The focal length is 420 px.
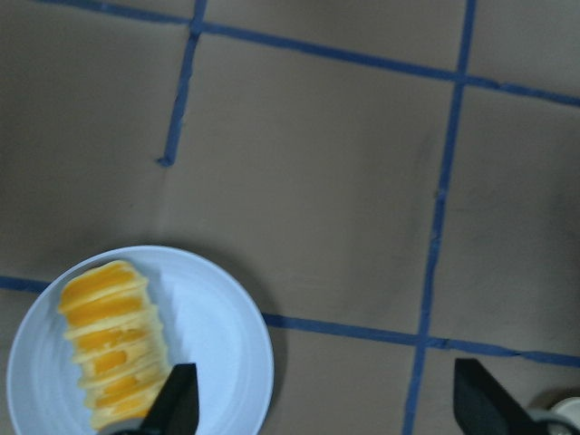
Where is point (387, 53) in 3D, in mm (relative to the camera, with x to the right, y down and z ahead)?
(86, -151, 393)

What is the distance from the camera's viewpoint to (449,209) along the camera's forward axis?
390 millimetres

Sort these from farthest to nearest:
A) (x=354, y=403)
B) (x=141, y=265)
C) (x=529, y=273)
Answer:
(x=529, y=273) > (x=354, y=403) > (x=141, y=265)

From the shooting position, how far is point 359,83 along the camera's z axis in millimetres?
388

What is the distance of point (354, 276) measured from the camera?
0.377 m

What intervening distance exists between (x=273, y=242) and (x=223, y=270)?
50 mm

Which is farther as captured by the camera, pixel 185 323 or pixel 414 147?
pixel 414 147

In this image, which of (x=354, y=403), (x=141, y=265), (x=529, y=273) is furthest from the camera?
(x=529, y=273)

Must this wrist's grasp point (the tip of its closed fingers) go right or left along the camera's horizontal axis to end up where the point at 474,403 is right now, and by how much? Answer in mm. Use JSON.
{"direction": "right", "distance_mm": 44}

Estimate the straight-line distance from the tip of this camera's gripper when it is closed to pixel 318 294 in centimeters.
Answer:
21.4

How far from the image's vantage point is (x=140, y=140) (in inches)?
14.35

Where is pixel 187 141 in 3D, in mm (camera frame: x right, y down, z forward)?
(-95, -64, 369)

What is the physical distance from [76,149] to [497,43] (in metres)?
0.403

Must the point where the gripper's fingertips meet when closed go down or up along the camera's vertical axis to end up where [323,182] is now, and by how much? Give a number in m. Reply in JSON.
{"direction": "up", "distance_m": 0.089}

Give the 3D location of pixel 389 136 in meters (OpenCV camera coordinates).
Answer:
(0.087, -0.073, 0.388)

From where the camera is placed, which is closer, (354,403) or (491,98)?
(354,403)

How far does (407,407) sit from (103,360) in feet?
0.849

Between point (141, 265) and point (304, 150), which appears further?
point (304, 150)

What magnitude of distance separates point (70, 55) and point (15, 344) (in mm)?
244

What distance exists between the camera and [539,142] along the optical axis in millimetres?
404

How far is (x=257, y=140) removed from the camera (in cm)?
37.5

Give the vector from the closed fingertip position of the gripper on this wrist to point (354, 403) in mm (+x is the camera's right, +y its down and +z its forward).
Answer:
(42, 107, 210)

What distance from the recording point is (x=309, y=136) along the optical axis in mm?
380

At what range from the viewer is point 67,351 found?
0.342 meters

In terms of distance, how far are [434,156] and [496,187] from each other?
0.219 feet

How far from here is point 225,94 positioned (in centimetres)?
37.4

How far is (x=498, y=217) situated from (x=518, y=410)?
12.48 inches
